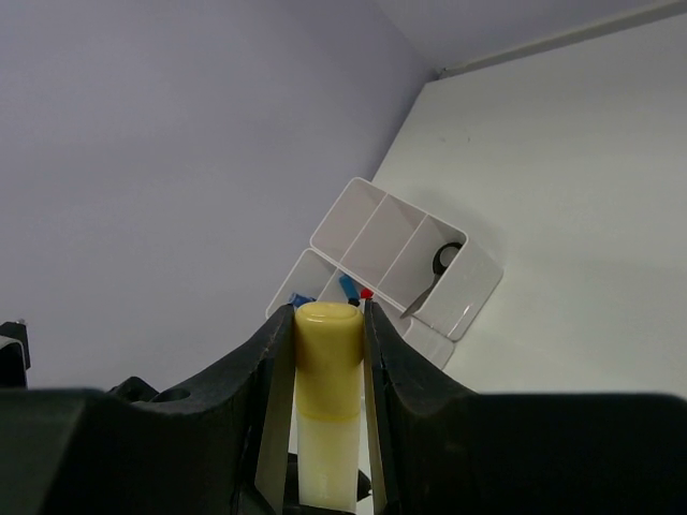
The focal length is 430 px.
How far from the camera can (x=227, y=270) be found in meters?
0.643

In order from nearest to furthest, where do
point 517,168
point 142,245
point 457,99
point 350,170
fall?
point 517,168 < point 142,245 < point 457,99 < point 350,170

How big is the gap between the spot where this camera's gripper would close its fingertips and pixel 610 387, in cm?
26.9

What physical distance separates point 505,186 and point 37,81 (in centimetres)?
55.9

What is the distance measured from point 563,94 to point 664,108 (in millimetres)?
123

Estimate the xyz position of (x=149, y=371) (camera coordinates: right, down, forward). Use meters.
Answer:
(-0.286, 0.162, 0.615)

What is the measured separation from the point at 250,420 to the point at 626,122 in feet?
1.541

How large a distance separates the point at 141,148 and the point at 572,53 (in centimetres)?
55.7

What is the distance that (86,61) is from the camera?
1.676 ft

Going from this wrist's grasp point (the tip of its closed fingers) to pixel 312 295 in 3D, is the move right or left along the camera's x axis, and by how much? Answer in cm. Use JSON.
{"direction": "left", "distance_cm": 3.2}

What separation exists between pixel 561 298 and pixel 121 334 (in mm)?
551

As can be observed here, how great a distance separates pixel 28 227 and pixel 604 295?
0.627m

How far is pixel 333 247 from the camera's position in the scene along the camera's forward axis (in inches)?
19.30

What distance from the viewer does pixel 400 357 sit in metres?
0.096

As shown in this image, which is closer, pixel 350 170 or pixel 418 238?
pixel 418 238

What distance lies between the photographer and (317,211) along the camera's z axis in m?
0.697

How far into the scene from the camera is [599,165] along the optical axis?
1.333 ft

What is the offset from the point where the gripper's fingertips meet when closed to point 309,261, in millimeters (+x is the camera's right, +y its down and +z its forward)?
(-35, -19, 334)

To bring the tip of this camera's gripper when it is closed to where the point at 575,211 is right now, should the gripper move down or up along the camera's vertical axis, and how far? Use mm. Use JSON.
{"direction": "up", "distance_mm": 66}

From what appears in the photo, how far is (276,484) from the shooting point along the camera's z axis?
0.097m

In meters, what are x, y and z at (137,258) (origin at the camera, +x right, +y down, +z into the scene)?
(-0.285, -0.004, 0.579)

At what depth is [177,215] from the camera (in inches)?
23.39

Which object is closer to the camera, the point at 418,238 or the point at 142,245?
the point at 418,238

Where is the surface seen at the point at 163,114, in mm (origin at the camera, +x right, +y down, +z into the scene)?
(-243, -196, 562)

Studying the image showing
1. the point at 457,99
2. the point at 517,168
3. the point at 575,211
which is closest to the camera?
the point at 575,211

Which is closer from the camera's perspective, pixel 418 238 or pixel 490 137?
pixel 418 238

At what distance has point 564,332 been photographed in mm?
356
